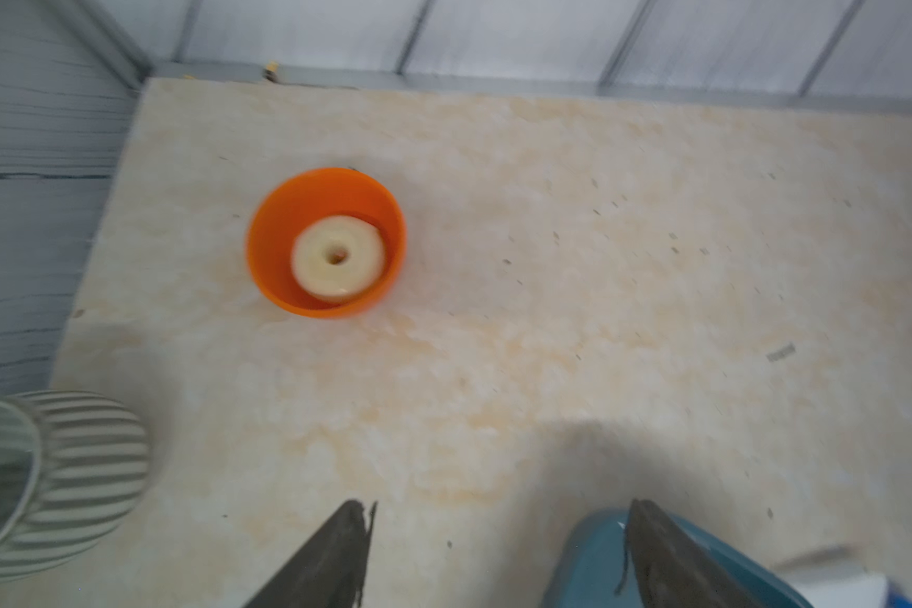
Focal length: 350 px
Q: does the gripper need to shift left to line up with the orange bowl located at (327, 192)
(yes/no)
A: Yes
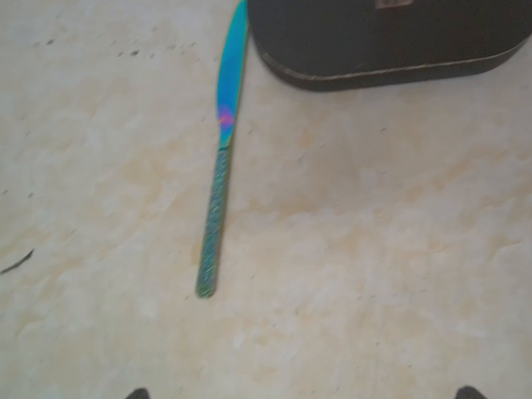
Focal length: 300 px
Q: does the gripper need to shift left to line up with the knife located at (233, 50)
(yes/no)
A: Yes
